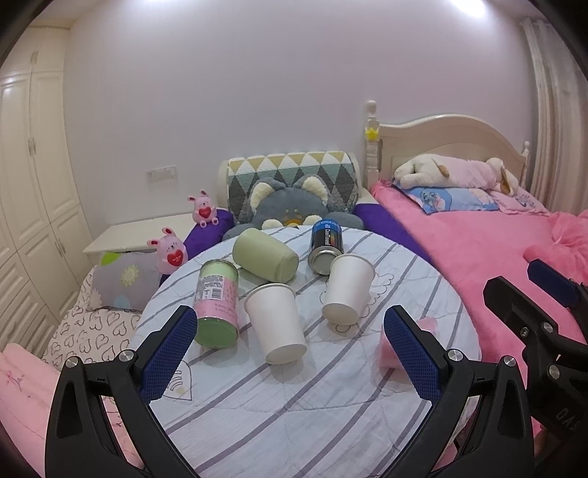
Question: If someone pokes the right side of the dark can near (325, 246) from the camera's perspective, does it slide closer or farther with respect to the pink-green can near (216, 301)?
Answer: closer

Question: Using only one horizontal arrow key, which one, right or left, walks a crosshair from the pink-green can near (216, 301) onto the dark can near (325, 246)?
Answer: right

